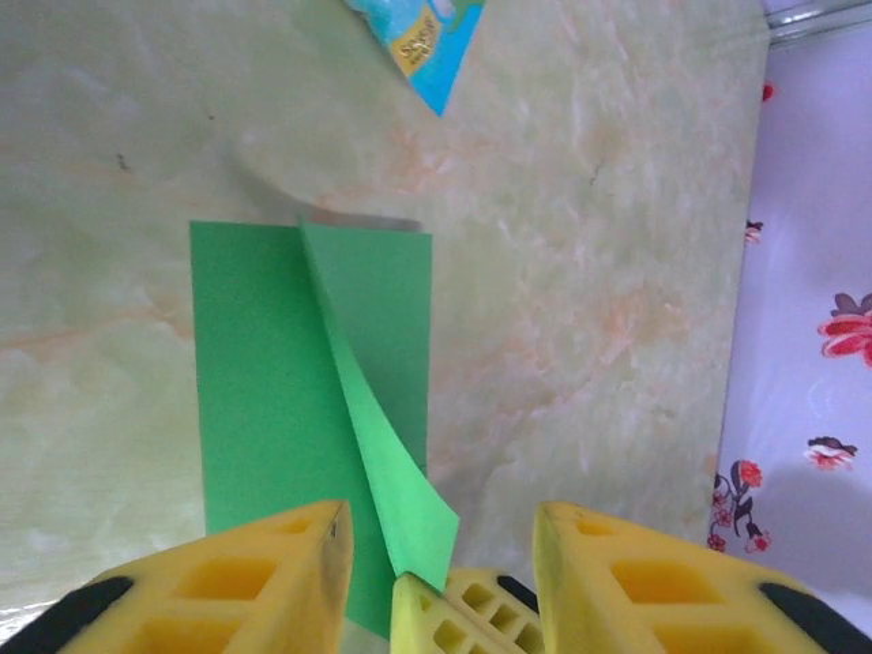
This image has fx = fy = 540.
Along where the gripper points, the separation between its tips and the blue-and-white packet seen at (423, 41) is 15 centimeters.
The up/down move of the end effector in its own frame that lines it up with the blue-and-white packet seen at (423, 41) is 7 centimeters up.
